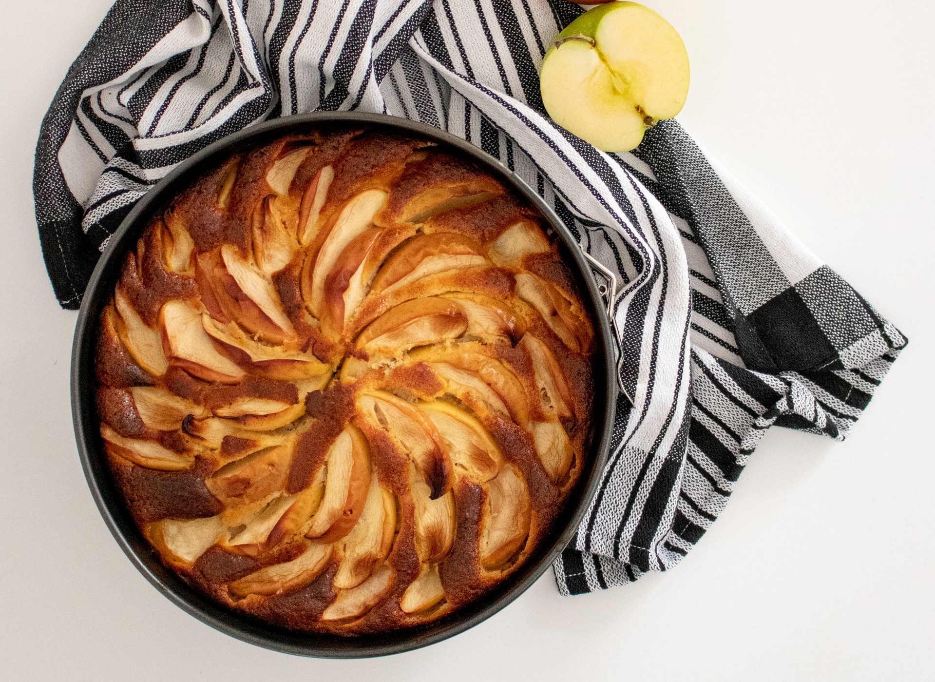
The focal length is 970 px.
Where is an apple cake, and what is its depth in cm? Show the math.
Location: (346, 381)
Edge pixels: (301, 629), (387, 131)
Size in the image = √((387 − 301)² + (629 − 131)²) = 505 px
Physical size ≈ 24.4 cm
Depth = focal length × physical size ÷ size in the image = 970 × 24.4 ÷ 505 = 46.9 cm
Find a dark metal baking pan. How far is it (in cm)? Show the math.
Location: (254, 625)
Edge pixels: (75, 337), (591, 494)
Size in the image = √((591 − 75)² + (494 − 337)²) = 539 px
Physical size ≈ 25.9 cm
Depth = focal length × physical size ÷ size in the image = 970 × 25.9 ÷ 539 = 46.6 cm
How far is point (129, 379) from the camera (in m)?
0.470
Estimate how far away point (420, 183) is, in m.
0.472
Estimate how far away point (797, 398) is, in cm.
54.2
